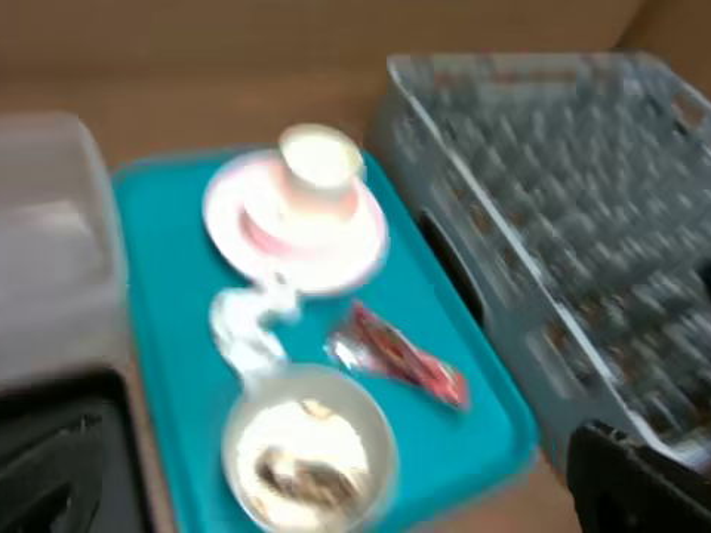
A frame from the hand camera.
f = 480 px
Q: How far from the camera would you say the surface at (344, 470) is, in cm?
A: 36.5 cm
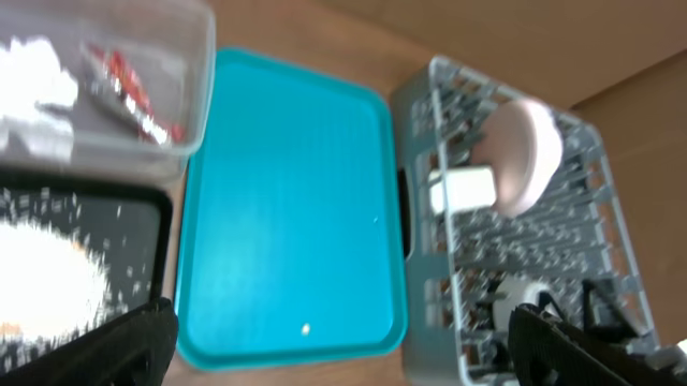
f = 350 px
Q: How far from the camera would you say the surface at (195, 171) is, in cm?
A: 42.4 cm
